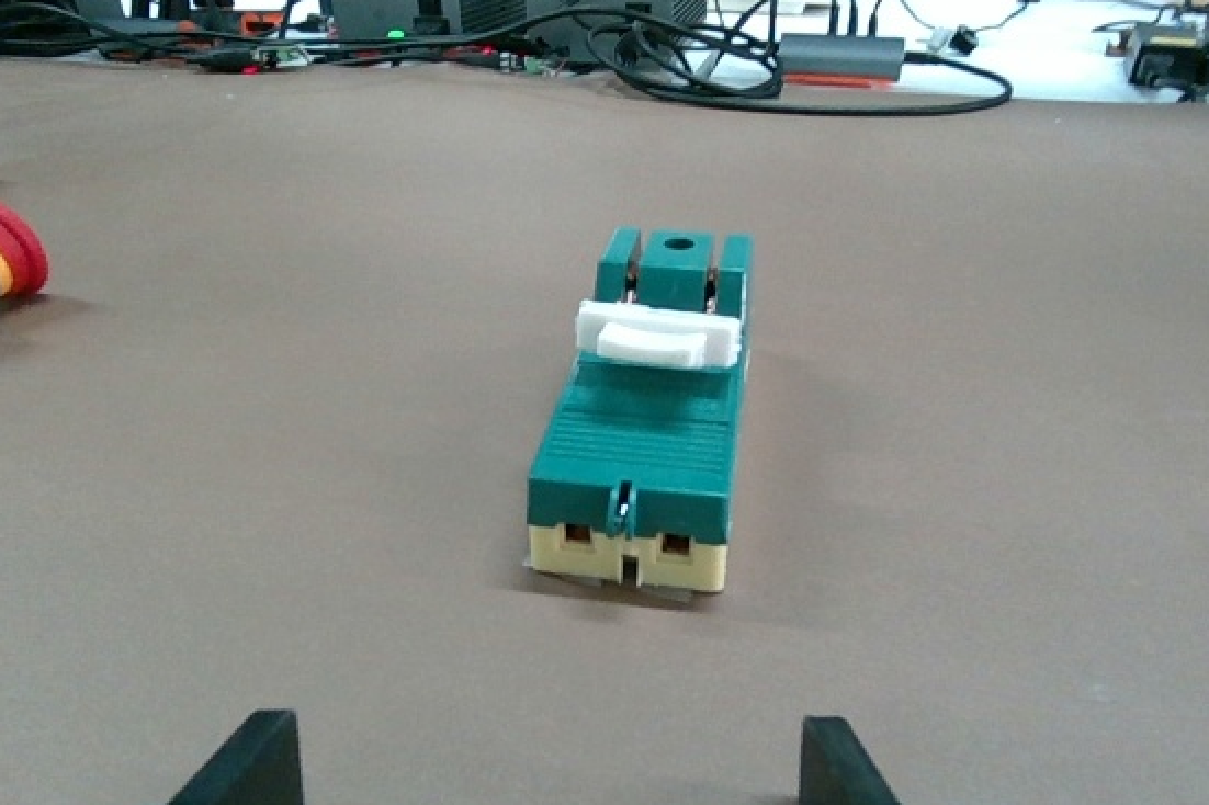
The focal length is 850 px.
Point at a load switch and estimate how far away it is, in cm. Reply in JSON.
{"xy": [639, 422], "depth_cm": 19.8}
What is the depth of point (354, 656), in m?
0.176
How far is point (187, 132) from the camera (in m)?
0.520
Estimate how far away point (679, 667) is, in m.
0.173
